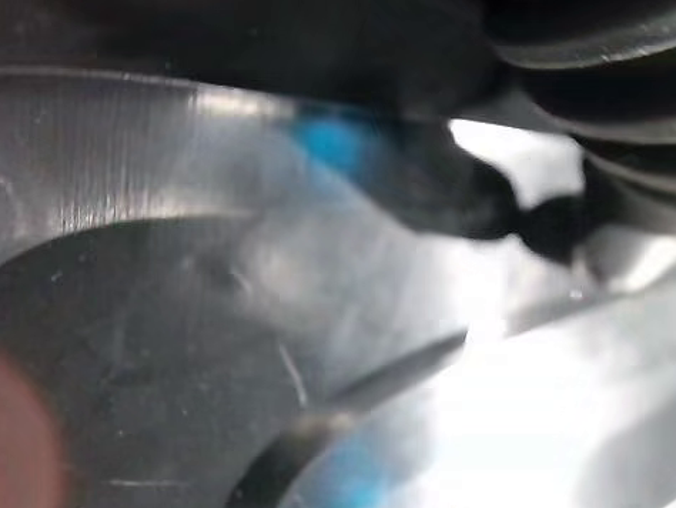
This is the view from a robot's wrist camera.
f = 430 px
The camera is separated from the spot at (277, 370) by 10 cm.
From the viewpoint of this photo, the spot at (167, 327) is 9 cm away.
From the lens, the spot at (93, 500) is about 9 cm away.
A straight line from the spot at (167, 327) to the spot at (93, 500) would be 3 cm long.
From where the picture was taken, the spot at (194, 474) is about 9 cm away.
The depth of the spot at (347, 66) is 9 cm.
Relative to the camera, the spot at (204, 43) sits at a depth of 9 cm.
